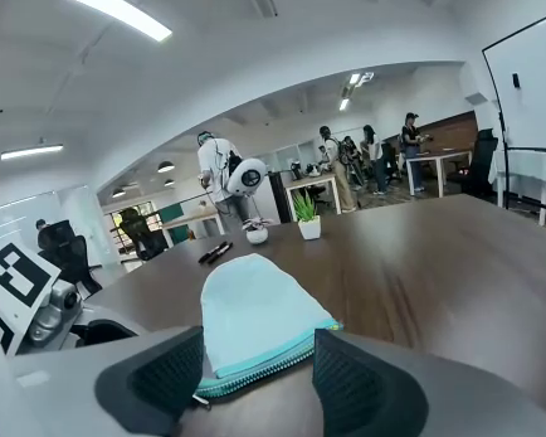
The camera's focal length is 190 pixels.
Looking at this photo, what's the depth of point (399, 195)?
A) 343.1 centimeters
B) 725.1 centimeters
A) 343.1 centimeters
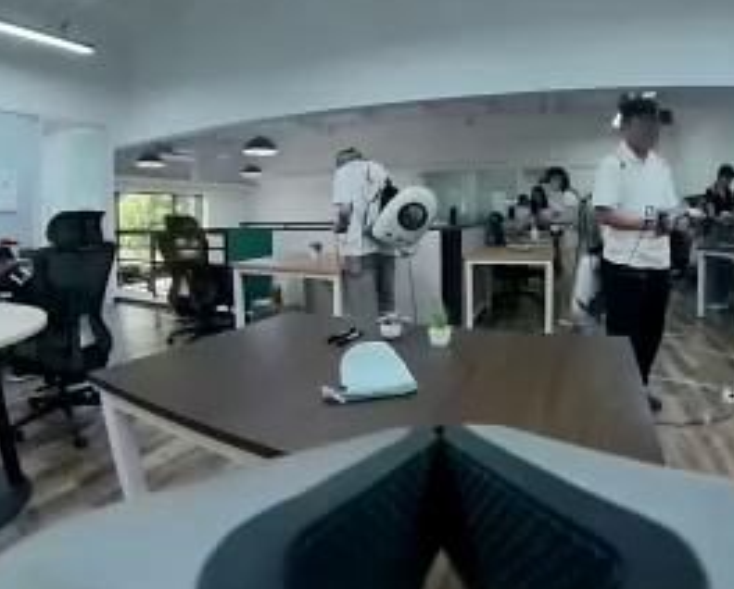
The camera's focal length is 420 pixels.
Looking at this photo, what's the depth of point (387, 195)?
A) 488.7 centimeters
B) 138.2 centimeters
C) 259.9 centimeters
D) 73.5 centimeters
C) 259.9 centimeters
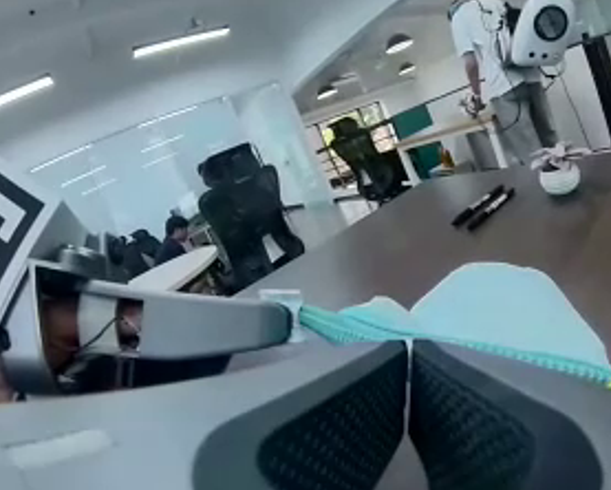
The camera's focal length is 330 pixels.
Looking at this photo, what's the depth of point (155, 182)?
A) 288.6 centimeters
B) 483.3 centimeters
B) 483.3 centimeters
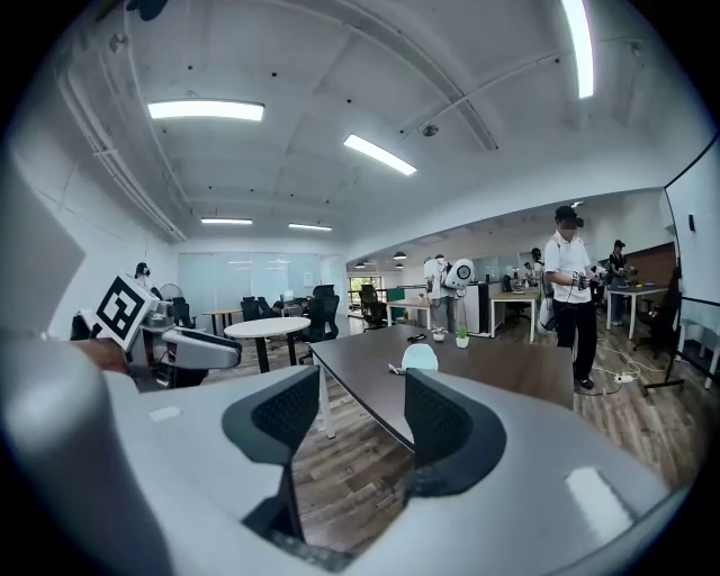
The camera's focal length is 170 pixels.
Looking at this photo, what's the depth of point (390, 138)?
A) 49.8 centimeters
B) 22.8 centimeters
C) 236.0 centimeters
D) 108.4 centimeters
C) 236.0 centimeters
